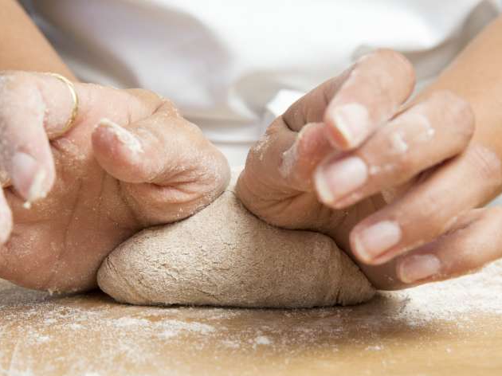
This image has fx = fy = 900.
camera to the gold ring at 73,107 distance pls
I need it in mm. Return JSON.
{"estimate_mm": 287}
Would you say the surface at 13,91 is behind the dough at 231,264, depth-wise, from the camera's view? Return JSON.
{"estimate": false}
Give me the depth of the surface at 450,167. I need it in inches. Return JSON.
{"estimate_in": 10.1}
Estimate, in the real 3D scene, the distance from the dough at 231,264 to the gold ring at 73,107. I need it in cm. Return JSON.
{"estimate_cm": 7.8}
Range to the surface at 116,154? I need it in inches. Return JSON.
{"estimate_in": 10.7}
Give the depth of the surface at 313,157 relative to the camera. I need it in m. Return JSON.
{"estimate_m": 0.255}
